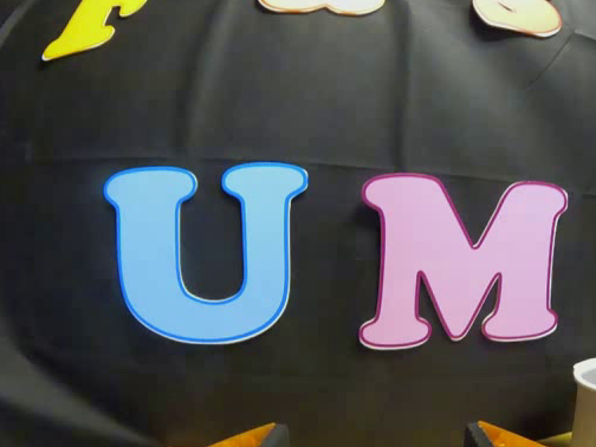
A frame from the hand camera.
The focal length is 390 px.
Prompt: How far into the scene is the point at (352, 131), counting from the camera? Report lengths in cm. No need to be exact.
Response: I'd estimate 48cm.

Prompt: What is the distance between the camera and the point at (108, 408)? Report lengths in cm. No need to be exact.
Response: I'd estimate 52cm.

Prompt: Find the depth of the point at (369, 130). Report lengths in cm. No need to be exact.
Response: 47cm or so.

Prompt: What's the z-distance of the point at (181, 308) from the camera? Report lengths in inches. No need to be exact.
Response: It's about 19in away.

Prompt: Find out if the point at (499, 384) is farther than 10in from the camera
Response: yes

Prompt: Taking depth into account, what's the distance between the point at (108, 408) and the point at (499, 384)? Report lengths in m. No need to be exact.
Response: Close to 0.65m.

